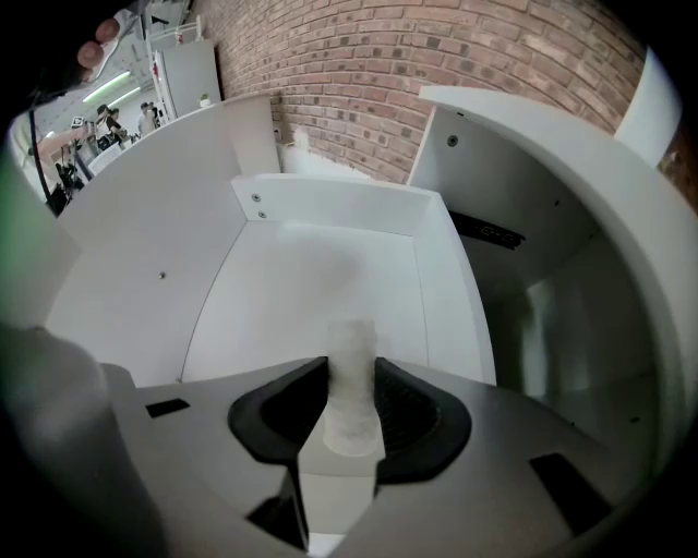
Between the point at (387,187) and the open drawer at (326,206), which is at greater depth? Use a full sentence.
Checking the point at (387,187) against the open drawer at (326,206), the farther from the camera turns out to be the open drawer at (326,206).

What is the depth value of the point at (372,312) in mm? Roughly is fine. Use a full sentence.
The point at (372,312) has a depth from the camera of 192 mm.

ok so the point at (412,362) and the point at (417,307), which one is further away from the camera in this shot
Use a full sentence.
Checking the point at (412,362) against the point at (417,307), the farther from the camera turns out to be the point at (417,307).

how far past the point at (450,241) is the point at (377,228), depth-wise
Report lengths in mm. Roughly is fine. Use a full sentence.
The depth of the point at (377,228) minus the depth of the point at (450,241) comes out to 101 mm.

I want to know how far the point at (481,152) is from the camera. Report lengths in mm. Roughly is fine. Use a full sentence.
The point at (481,152) lies at roughly 153 mm from the camera.

